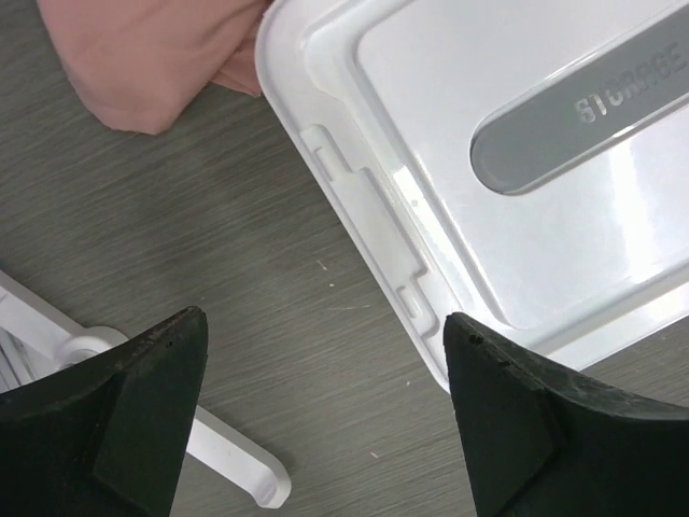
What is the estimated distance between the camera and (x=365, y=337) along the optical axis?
1.231 feet

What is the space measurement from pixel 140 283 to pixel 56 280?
0.07m

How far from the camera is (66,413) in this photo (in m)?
0.07

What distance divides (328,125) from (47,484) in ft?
0.56

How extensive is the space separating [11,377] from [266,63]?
1.209 feet

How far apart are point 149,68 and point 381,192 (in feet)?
0.71

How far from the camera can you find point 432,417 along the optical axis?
384mm

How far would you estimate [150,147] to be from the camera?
1.168 ft

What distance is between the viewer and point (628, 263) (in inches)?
8.10

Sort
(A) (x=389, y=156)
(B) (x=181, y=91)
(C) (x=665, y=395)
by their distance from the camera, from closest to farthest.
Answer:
(A) (x=389, y=156), (B) (x=181, y=91), (C) (x=665, y=395)

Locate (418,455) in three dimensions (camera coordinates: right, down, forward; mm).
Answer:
(62, 164, 388)

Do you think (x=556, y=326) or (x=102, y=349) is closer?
(x=556, y=326)

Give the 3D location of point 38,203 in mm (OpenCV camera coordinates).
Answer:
(-245, -44, 363)

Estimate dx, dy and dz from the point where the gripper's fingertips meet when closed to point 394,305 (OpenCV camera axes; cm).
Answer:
(3.0, 0.3, 6.8)

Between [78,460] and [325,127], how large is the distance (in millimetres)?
165

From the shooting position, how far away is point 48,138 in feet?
1.17

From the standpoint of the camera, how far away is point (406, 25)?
194 mm

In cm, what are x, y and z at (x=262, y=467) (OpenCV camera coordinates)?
(-6.6, 16.9, 37.1)

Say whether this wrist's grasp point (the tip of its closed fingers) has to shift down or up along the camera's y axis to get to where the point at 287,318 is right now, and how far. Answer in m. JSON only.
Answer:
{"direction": "down", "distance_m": 0.029}

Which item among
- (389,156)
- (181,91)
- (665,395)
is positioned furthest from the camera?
(665,395)

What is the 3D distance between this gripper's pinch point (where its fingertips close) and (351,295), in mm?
222

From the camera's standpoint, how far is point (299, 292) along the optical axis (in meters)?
0.37

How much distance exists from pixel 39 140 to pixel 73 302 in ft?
0.43

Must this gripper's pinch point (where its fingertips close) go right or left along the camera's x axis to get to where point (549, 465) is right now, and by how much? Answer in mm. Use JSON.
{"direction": "right", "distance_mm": 41}

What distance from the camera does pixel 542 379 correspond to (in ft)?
0.29

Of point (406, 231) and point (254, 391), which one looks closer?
point (406, 231)

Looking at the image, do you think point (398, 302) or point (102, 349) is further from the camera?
point (102, 349)
